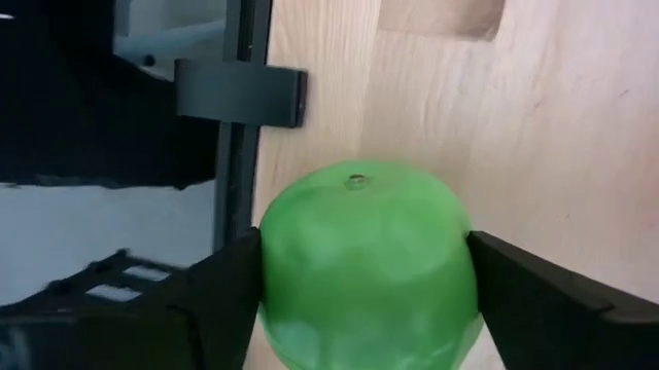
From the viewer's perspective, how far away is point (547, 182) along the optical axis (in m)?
0.109

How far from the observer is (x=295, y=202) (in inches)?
3.71

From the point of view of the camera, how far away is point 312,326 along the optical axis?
8.3 cm

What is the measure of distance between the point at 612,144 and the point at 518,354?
7.4 centimetres

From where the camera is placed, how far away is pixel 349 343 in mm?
81

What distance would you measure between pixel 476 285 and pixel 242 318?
64 millimetres

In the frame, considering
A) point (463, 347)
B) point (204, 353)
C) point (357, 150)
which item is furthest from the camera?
point (357, 150)

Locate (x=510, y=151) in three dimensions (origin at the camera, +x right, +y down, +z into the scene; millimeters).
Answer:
(58, -11, 106)

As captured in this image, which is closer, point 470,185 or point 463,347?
point 463,347

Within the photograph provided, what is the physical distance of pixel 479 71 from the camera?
0.100 m

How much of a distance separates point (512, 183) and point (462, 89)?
0.118 ft

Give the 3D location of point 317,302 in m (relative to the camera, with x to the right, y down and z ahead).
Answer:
(-0.003, 0.029, 0.083)

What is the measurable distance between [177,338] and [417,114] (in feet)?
0.287

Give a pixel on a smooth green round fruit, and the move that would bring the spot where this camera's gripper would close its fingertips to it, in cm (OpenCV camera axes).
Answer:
[367, 195], offset (-0.1, -1.6, -1.6)

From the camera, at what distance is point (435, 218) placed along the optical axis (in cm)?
9.1

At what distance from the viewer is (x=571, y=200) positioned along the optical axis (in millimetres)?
110

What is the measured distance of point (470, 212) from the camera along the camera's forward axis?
114 mm

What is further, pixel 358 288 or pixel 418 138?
pixel 418 138
